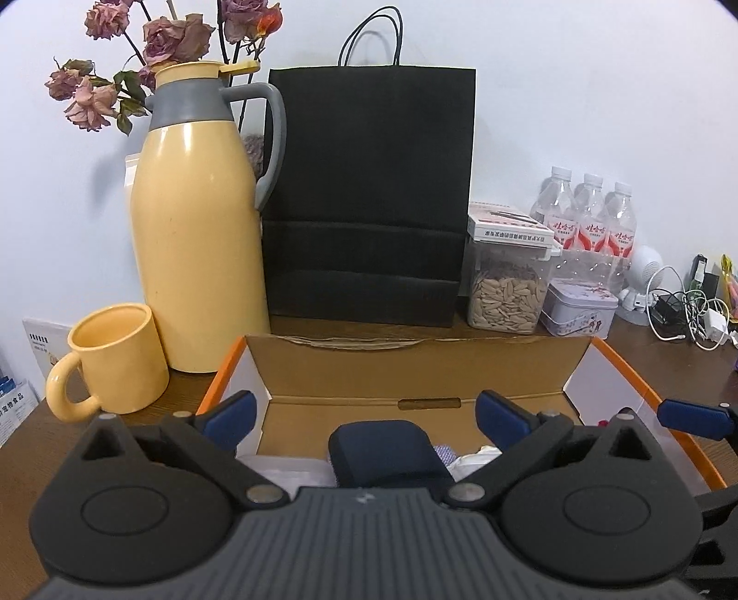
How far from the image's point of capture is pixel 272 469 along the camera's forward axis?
0.603 ft

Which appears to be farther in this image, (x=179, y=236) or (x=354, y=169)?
(x=354, y=169)

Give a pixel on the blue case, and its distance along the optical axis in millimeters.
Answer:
(385, 450), 209 millimeters

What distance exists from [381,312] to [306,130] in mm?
249

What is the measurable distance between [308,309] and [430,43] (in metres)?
0.429

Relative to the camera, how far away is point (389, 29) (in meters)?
0.383

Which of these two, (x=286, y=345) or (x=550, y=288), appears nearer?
(x=286, y=345)

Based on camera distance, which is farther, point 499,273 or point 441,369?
point 499,273

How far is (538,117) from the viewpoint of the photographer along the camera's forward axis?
16.58 inches

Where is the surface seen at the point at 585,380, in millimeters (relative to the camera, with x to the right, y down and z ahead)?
(212, 70, 282)

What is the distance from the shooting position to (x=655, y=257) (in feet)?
1.419

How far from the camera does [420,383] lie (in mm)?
297

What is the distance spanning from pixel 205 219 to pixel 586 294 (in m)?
0.474

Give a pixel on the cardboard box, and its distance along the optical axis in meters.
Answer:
(415,365), 0.288 meters

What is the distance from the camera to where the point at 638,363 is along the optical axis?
0.363 metres

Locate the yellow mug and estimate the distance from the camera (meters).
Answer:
(116, 360), 0.241 meters

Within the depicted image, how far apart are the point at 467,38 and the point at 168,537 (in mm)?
581

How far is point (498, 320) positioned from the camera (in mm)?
428

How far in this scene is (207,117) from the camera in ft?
0.850

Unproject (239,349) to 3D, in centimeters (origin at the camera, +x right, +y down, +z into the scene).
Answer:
(-9.9, 3.2, 25.4)
